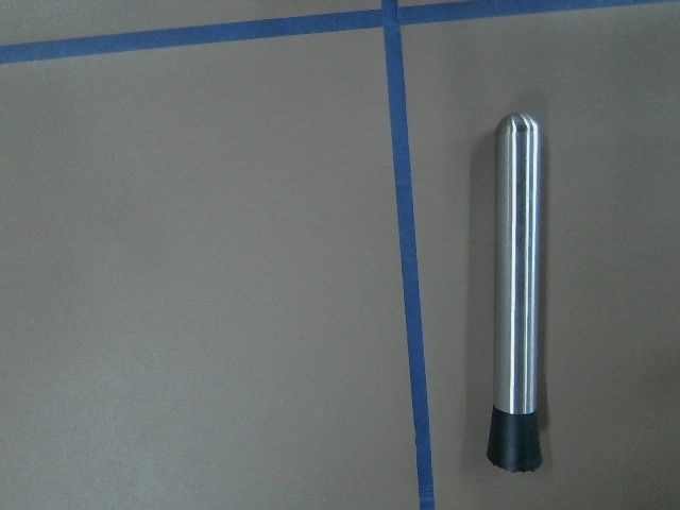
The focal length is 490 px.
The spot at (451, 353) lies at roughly 0.309 m from the camera.
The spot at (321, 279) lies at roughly 0.302 m from the camera.
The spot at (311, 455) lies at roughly 0.318 m from the camera.
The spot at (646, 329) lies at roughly 0.309 m from the camera.
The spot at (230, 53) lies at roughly 0.282 m from the camera.
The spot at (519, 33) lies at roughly 0.282 m from the camera.
